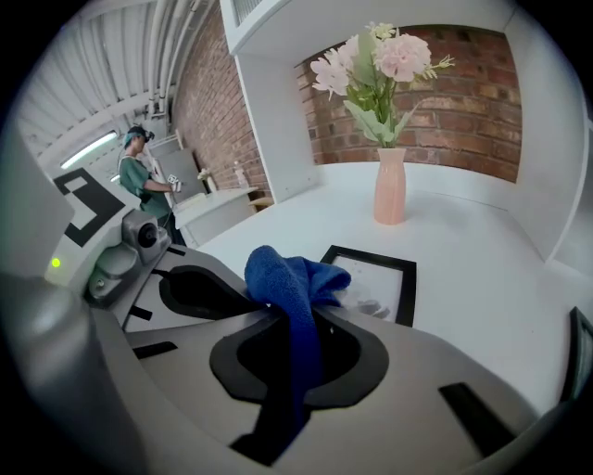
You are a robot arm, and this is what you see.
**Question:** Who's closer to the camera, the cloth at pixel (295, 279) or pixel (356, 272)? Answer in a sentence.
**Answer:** Depth-wise, of the cloth at pixel (295, 279) and pixel (356, 272), the nearer is the cloth at pixel (295, 279).

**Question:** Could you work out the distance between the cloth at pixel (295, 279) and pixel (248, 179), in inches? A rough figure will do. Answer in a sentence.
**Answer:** distance from the cloth at pixel (295, 279) to pixel (248, 179) is roughly 45 in

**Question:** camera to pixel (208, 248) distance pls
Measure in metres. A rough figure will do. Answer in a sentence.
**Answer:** Relative to the camera, pixel (208, 248) sits at a depth of 0.30 m.

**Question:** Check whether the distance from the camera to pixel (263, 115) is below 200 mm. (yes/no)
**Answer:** No.

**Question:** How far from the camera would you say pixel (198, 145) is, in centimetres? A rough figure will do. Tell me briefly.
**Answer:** From the lens, pixel (198, 145) is about 140 cm away.

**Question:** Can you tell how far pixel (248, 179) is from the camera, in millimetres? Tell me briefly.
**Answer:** Along the camera's viewing axis, pixel (248, 179) is 1040 mm out.

